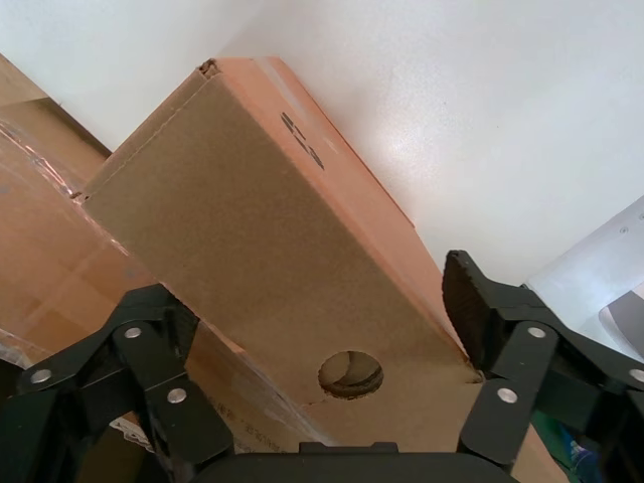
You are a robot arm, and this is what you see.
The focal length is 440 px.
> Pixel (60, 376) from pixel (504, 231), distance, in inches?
approximately 15.9 inches
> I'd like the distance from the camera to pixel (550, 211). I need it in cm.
approximately 42.1 centimeters
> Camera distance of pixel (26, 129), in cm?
approximately 27.0 centimeters
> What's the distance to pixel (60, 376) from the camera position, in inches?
approximately 3.7 inches
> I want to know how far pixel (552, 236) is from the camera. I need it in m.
approximately 0.435 meters
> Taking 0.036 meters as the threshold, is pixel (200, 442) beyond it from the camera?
yes
